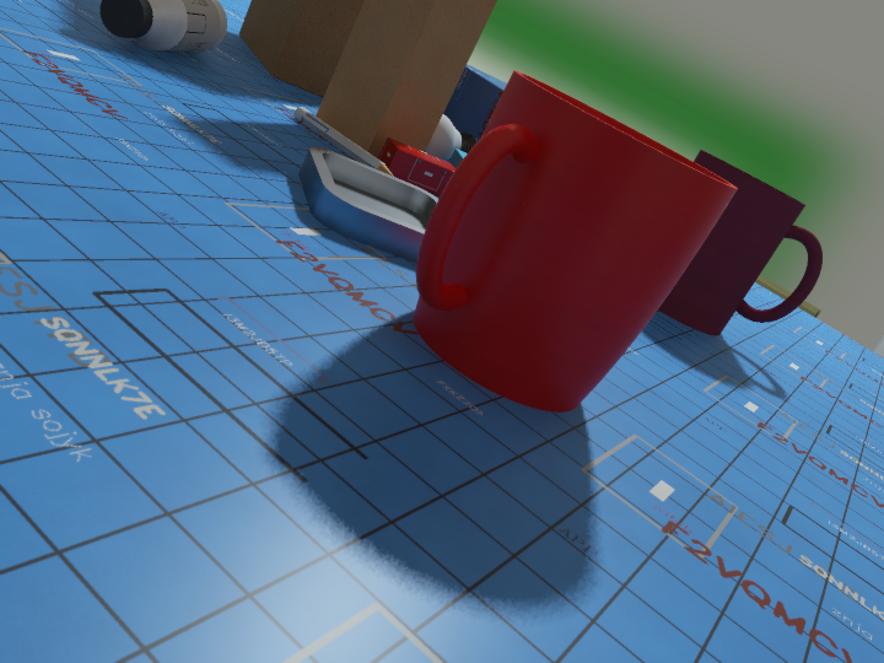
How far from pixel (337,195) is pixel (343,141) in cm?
Approx. 18.5 cm
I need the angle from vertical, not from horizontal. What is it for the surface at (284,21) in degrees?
Approx. 0 degrees
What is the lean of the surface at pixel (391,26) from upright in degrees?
Approx. 0 degrees
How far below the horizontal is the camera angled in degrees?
Approx. 19 degrees
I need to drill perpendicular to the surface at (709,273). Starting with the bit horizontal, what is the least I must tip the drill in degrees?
Approx. 0 degrees
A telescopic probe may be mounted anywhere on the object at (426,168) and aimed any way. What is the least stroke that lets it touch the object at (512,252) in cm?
Approx. 21.2 cm
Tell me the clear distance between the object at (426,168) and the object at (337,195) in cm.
Approx. 7.1 cm
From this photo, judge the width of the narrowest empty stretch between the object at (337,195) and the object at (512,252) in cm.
Approx. 4.3 cm
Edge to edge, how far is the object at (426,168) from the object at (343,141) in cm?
Approx. 0.8 cm
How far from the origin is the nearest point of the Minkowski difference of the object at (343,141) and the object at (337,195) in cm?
Approx. 4.7 cm
